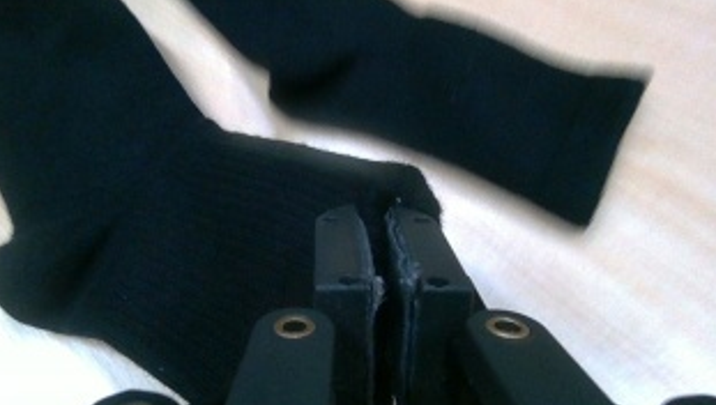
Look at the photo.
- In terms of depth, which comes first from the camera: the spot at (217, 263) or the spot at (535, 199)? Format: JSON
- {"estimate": "spot at (217, 263)"}
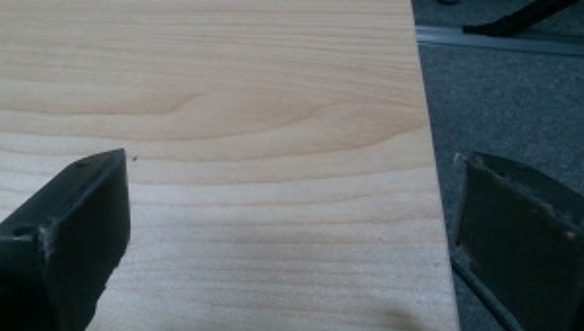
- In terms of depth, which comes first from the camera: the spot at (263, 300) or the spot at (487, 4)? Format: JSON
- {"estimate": "spot at (263, 300)"}
